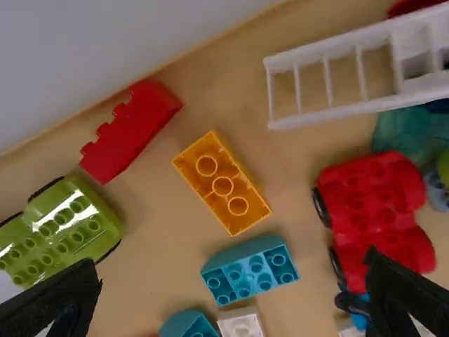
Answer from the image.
Operator: In a depth visualization where nearer surfaces are drawn brighter, which would appear brighter, the green car or the white ladder? Format: JSON
Robot: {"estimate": "the white ladder"}
Operator: Is the strip of image to the left of the white ladder wider than the strip to its right? Format: JSON
Robot: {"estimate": "yes"}
Operator: If someone said the green car is to the right of the white ladder in this photo, would they be wrong? Format: JSON
Robot: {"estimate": "yes"}
Operator: If the picture loses rows of pixels from its top, does the green car outlast the white ladder? Format: JSON
Robot: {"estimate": "yes"}
Operator: Which way should the green car slide to get farther from the centre of the photo, left or right? Format: JSON
Robot: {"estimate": "left"}
